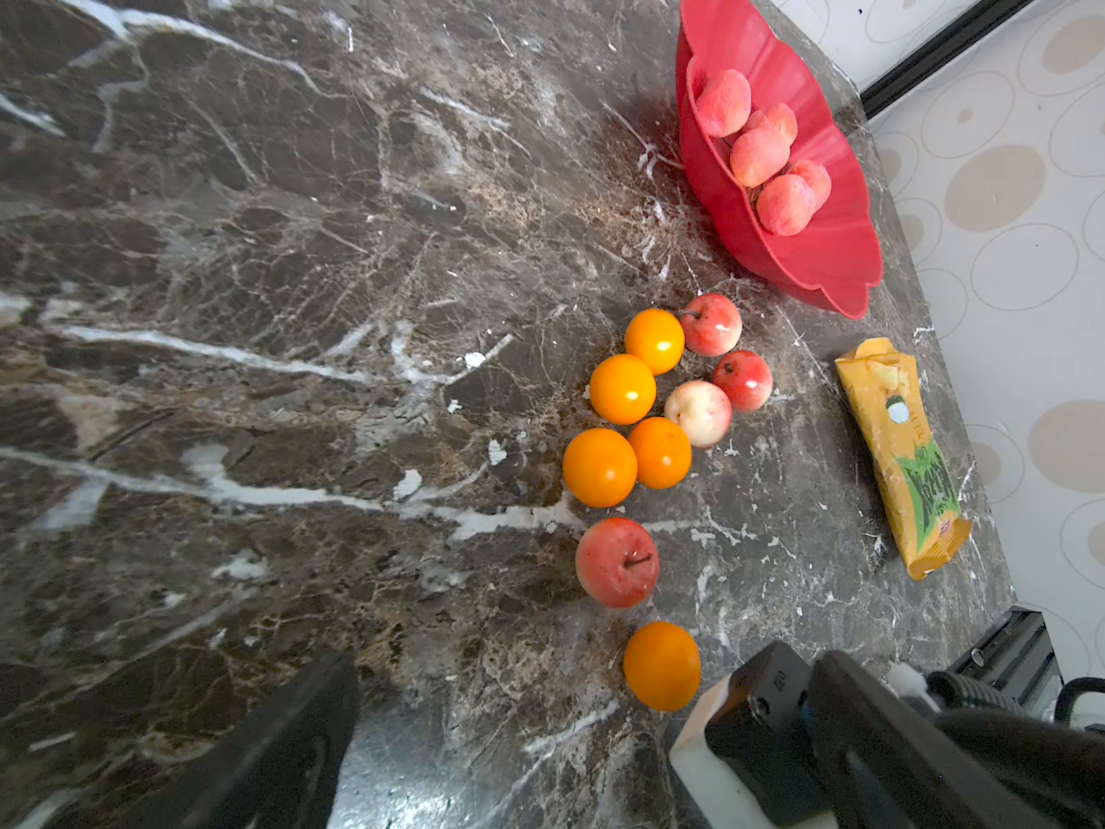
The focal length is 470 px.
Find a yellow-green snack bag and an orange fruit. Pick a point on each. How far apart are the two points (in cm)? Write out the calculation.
Yellow-green snack bag: at (908, 459), depth ≈ 40.6 cm
Orange fruit: at (662, 666), depth ≈ 19.1 cm
Gap in the image plane ≈ 26.0 cm
Depth gap = 40.6 - 19.1 = 21.5 cm
Straight-line distance = √(gap in the image plane² + depth gap²) = √(26.0² + 21.5²) = 33.7 cm
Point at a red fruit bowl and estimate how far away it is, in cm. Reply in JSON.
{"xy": [827, 265], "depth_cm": 40.4}
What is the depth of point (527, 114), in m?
0.26
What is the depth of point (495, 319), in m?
0.22
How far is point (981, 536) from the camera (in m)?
0.53
